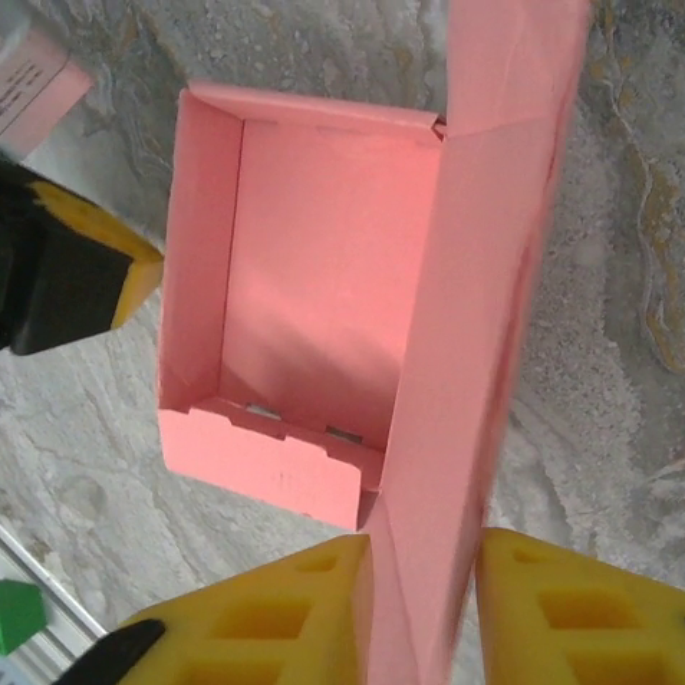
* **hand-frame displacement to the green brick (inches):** 10 left, then 9 down, then 7 forward
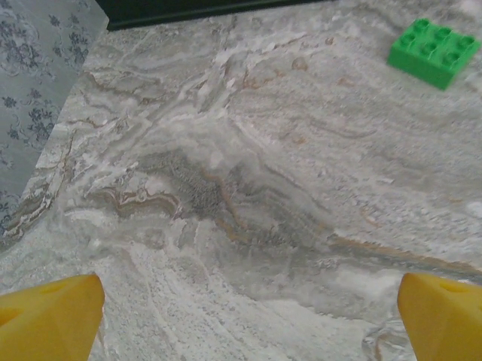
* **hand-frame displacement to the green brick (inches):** 5 right, then 3 up, then 6 forward
